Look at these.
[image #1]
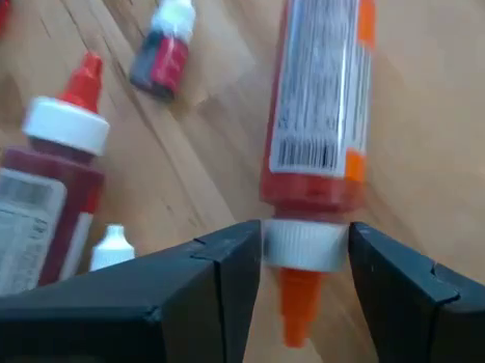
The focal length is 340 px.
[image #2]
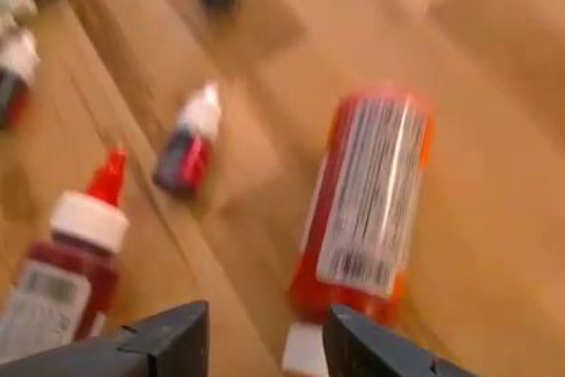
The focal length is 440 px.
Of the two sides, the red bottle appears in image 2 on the left.
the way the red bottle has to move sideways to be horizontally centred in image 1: left.
